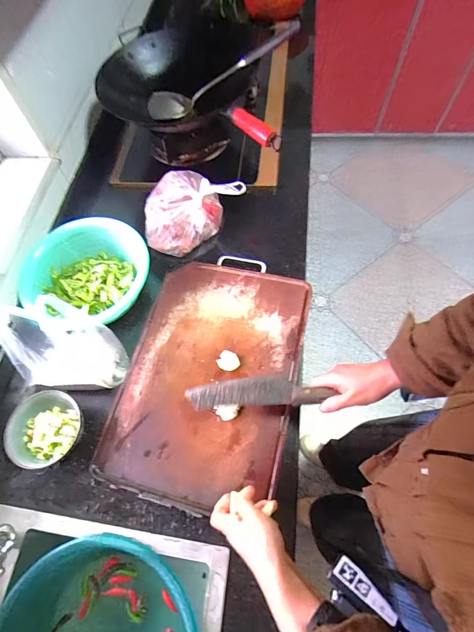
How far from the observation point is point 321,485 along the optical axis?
1166mm

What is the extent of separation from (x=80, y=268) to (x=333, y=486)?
108.5cm

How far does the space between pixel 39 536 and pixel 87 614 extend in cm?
15.4

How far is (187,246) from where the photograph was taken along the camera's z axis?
2.373 feet

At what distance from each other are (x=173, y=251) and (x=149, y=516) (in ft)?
1.701

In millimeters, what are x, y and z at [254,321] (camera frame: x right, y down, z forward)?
(31, 13, 631)

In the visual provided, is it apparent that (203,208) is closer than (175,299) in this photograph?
No

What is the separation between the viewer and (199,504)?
19.28 inches

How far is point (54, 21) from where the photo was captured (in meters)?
1.107

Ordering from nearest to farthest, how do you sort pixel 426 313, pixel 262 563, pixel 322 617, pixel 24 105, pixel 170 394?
pixel 322 617 < pixel 262 563 < pixel 170 394 < pixel 24 105 < pixel 426 313

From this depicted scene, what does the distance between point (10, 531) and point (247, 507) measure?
0.419 metres

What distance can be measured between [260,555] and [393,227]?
176.3cm

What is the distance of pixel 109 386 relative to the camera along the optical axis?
1.951ft

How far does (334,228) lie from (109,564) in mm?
1659

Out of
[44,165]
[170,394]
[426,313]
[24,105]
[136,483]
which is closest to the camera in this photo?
[136,483]

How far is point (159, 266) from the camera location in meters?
0.775

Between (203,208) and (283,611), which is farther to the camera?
(203,208)

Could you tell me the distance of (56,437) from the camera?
0.523 metres

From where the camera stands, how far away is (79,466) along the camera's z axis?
0.543 meters

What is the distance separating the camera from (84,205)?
96.3 centimetres

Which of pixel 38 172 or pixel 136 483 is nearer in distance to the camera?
pixel 136 483

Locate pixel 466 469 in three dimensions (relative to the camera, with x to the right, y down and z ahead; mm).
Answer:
(157, 106, 228)

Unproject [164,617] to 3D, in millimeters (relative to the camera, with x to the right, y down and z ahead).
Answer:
(-119, 491, 499)
